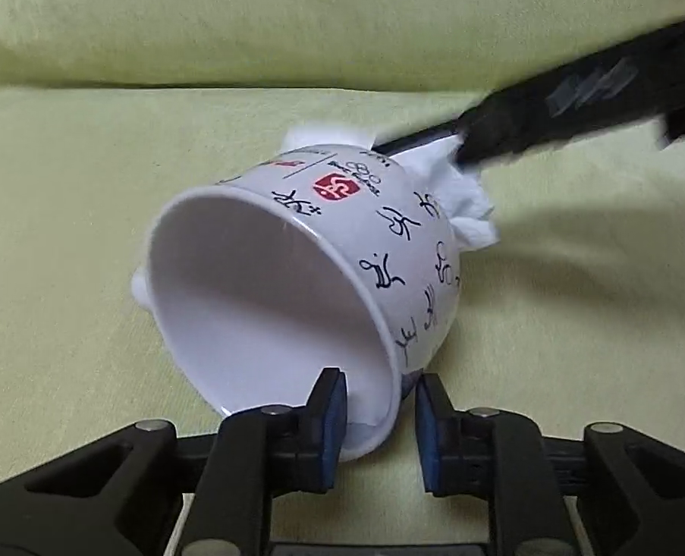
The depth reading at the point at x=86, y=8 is 459 mm.
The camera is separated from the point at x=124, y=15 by 460 mm.
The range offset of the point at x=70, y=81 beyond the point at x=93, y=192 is 142 mm.
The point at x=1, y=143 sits 449 mm from the camera.
